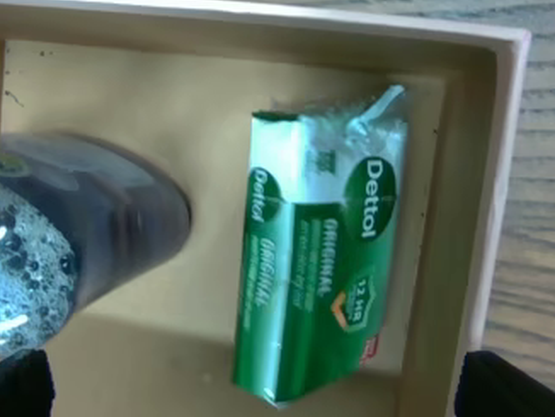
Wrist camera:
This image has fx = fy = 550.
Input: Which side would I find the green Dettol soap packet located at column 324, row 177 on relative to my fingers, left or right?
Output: Right, as far as I can tell.
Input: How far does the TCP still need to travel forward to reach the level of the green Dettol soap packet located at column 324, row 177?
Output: Something like 3.2 inches.
